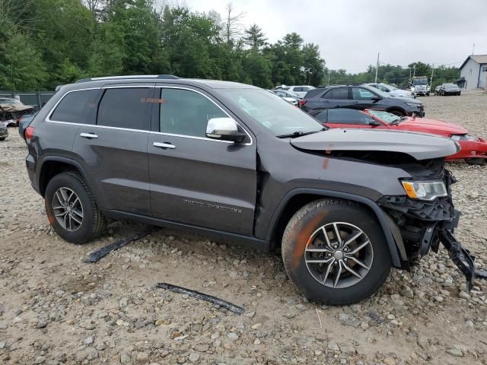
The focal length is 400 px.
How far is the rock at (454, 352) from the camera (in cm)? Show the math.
Edges: (446, 351), (462, 352)
Physical size ≈ 10.6 cm
Apparent size = √((462 − 446)² + (352 − 351)²) = 16 px
Distance = focal length × physical size ÷ apparent size = 400 × 10.6 ÷ 16 = 265.0 cm
